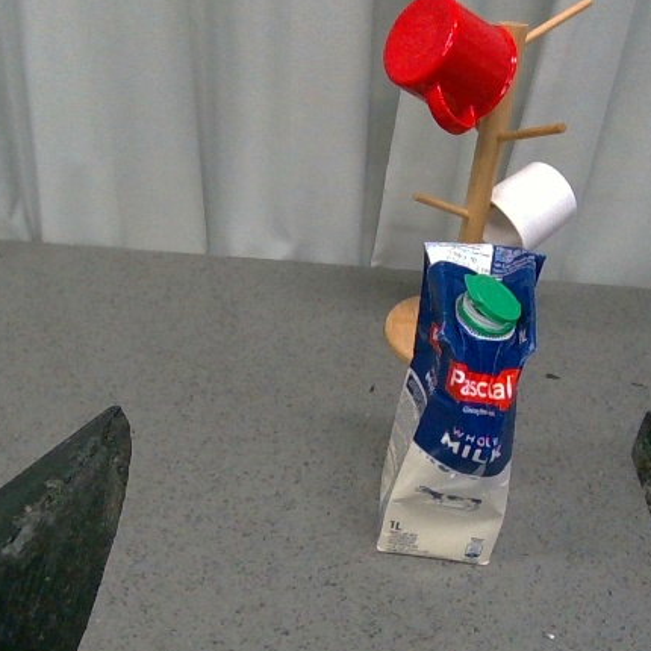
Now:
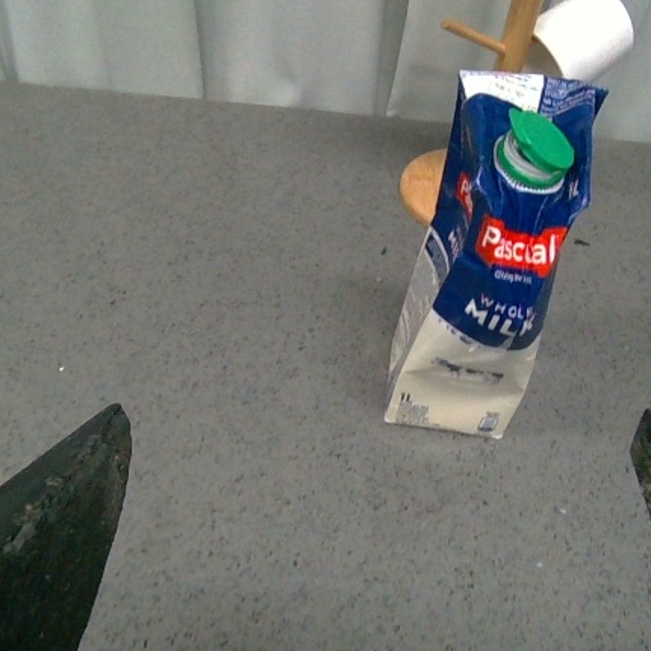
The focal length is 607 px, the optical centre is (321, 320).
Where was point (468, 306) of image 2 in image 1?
[443, 438]
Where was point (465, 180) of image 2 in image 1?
[436, 329]
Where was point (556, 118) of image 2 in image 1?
[505, 278]
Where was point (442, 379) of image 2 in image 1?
[427, 506]
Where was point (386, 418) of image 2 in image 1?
[378, 547]
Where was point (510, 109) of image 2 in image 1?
[466, 274]
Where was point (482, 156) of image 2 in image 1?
[445, 312]
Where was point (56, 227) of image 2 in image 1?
[72, 372]
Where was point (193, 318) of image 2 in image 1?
[196, 455]
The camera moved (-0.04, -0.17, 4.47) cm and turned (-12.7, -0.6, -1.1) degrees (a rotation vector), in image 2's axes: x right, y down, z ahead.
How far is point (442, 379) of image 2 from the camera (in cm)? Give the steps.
Same point in image 1: (427, 506)
Lens distortion: small
With the camera's turn undone = (427, 506) rotated by (12.7, 0.6, 1.1) degrees = (427, 368)
Disparity in x = 427 − 442 = -15 px
Pixels from centre = 427 − 321 = 106 px
Depth = (focal length × move right − pixels from centre × move ahead) / disparity = (607 × (-0.04) − 106 × 4.47) / (-15) = (-24.28 − 473.82) / (-15) = -498.1 / (-15) = 33.2 cm
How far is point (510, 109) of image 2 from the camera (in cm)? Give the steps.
Same point in image 1: (466, 274)
Lens distortion: small
With the camera's turn undone = (466, 274) rotated by (12.7, 0.6, 1.1) degrees = (481, 137)
Disparity in x = 481 − 510 = -29 px
Pixels from centre = 481 − 321 = 160 px
Depth = (focal length × move right − pixels from centre × move ahead) / disparity = (607 × (-0.04) − 160 × 4.47) / (-29) = (-24.28 − 715.2) / (-29) = -739.48 / (-29) = 25.5 cm
